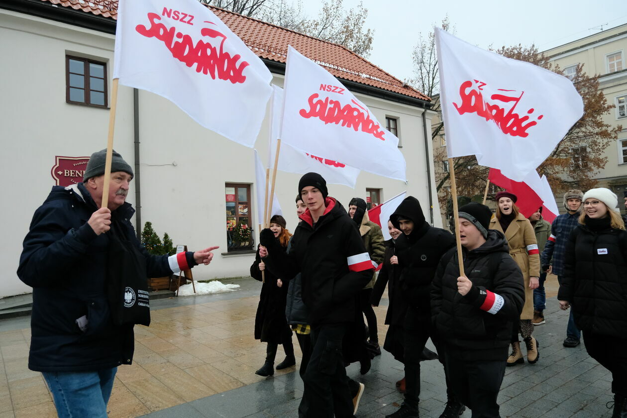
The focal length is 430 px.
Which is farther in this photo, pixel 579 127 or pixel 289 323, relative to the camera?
pixel 579 127

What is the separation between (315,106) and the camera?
4.67 meters

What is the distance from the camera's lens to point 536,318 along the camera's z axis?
705cm

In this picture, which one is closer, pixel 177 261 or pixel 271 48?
pixel 177 261

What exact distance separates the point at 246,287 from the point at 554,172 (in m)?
22.7

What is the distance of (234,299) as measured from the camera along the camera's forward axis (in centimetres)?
975

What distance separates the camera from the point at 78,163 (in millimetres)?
10492

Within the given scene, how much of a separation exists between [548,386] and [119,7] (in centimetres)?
500

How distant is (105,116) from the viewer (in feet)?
36.8

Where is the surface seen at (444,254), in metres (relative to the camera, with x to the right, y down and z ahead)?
(1.05, 0.37, 3.46)

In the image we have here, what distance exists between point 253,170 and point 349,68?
748cm

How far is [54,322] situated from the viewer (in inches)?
82.4

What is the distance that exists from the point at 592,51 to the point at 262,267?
1770 inches

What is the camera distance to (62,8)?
10516 mm

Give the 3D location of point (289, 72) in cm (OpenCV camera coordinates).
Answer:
(-25, -142, 448)

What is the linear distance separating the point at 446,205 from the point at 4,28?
26841 mm

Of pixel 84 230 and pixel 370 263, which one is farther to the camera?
pixel 370 263

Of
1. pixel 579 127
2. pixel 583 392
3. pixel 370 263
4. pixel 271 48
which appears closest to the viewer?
pixel 370 263

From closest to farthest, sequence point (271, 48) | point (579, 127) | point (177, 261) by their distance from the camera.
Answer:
point (177, 261)
point (271, 48)
point (579, 127)

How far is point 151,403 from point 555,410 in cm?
362

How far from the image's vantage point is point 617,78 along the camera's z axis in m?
35.7

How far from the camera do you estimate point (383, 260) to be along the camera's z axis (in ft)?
18.5

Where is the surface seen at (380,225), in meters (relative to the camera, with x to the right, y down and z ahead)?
(1.06, 0.26, 6.79)
